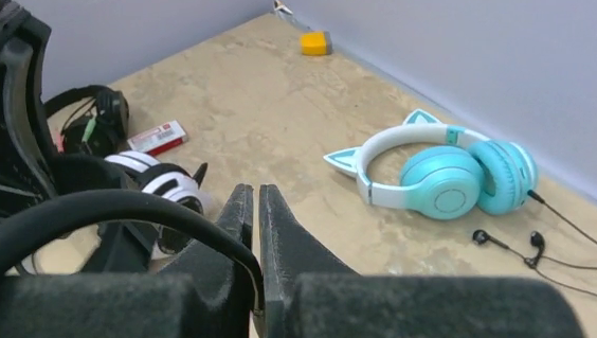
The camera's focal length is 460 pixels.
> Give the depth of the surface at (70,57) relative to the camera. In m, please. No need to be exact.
0.72 metres
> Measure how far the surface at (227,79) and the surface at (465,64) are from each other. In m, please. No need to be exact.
0.36 metres
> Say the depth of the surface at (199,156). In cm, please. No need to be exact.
63 centimetres
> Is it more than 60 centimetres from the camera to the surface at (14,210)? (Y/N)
N
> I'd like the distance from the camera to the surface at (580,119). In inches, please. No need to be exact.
22 inches
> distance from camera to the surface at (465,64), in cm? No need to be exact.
64 centimetres
